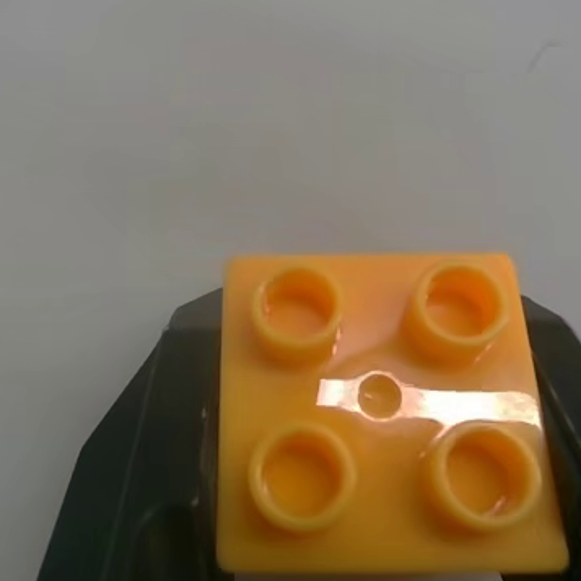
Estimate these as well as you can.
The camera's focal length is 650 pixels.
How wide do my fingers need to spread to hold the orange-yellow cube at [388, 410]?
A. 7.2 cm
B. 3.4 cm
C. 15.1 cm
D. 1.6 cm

B.

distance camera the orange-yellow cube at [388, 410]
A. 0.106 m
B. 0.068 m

B.

